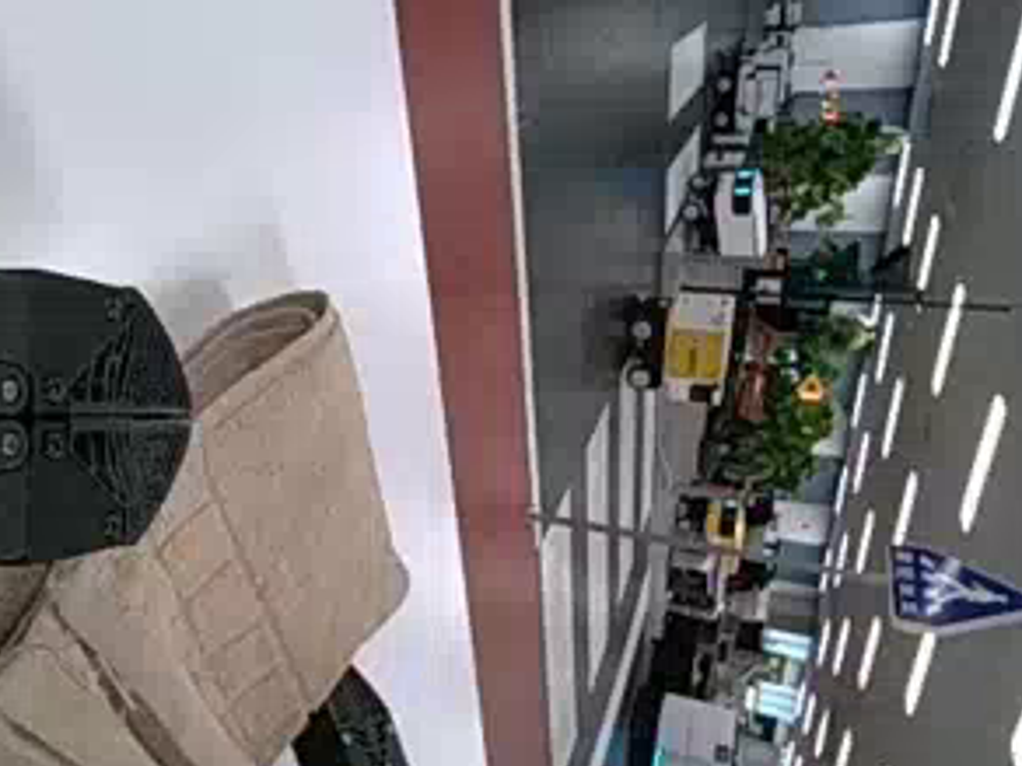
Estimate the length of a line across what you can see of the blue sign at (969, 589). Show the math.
True span: about 47.0 cm
Opposite edges: (890, 589), (1020, 589)
Span in pixels = 1020 - 890 = 130 px
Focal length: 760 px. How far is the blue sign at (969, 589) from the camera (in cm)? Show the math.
Depth = focal length * true span / span in pixels = 760 * 47.0 / 130 = 274.8 cm
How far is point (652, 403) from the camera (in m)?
6.694
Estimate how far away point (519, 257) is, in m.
3.337
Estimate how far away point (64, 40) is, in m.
0.242
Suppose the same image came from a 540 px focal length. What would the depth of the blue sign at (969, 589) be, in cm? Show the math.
Depth = focal length * true span / span in pixels = 540 * 47.0 / 130 = 195.2 cm
